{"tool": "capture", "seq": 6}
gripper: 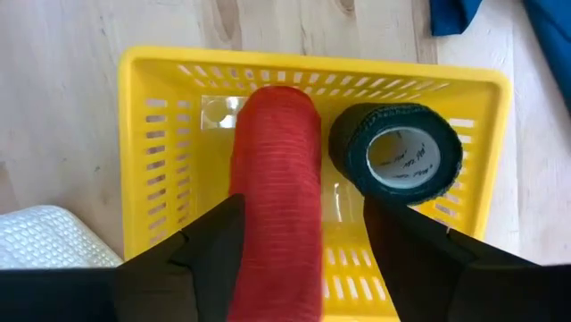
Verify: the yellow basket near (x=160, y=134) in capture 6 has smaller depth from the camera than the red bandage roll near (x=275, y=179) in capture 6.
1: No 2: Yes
1

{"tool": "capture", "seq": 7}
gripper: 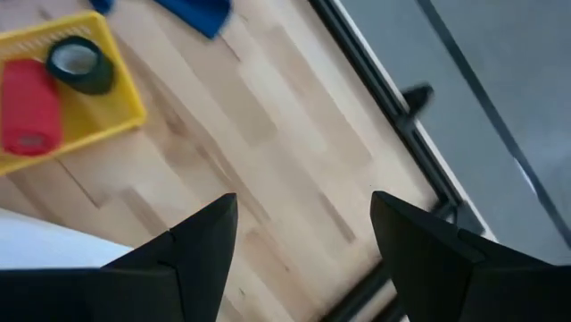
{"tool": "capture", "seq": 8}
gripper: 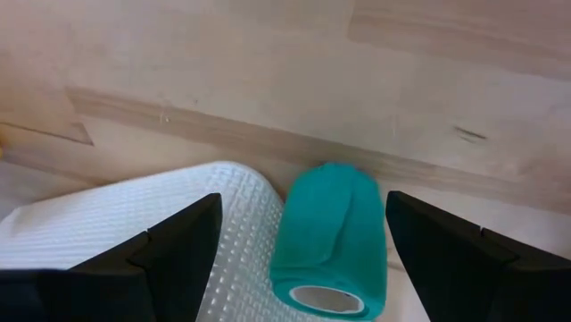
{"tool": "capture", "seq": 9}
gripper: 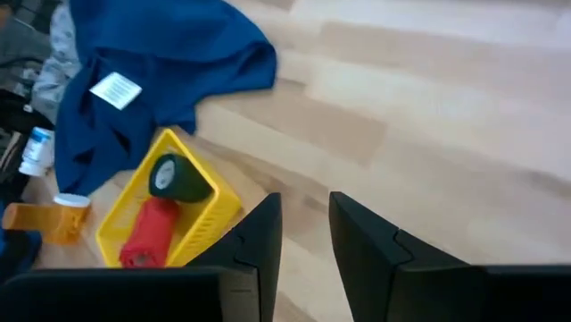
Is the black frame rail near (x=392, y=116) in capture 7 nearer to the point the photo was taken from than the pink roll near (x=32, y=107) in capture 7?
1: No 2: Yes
1

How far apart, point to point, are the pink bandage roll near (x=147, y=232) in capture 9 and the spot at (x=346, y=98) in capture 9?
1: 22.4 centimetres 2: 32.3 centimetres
1

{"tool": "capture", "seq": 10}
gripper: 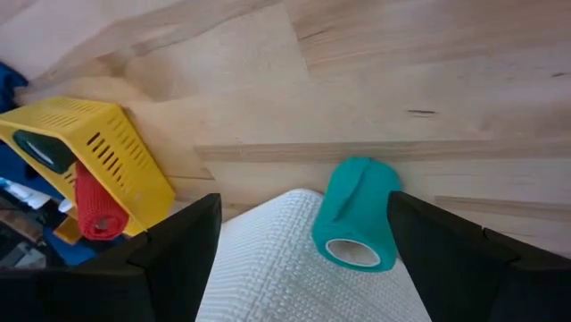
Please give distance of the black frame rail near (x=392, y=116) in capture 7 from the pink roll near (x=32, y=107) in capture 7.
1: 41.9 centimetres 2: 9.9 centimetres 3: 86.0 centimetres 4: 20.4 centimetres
1

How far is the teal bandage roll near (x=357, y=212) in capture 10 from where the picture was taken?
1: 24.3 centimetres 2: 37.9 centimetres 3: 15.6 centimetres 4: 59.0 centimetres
3

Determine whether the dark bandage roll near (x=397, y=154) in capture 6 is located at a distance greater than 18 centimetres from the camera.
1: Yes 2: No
2

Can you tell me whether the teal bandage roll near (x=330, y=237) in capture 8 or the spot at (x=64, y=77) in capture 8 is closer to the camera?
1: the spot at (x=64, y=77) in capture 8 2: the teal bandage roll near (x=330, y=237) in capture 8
2

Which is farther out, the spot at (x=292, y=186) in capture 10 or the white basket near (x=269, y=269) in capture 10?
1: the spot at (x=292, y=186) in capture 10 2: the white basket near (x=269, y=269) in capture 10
1

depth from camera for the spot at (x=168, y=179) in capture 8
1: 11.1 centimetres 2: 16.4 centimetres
2

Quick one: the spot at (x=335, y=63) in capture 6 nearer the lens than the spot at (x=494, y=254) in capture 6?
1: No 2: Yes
1

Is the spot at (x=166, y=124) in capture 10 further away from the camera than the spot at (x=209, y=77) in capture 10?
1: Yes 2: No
1

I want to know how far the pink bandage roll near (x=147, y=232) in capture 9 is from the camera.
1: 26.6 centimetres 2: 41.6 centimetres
1

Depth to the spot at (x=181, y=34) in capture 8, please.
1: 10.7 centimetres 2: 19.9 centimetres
1

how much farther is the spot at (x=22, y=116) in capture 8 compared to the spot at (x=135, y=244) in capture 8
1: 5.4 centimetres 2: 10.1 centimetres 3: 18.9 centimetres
2

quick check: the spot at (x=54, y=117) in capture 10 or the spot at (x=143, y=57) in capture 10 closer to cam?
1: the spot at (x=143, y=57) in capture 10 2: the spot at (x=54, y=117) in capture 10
1

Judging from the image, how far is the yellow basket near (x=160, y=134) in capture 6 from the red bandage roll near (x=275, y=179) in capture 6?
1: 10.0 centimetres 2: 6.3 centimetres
2

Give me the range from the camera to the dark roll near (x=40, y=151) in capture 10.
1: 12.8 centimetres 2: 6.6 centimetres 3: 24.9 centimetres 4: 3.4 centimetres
3

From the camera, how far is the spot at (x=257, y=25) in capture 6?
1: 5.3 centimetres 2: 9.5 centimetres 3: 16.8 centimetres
3

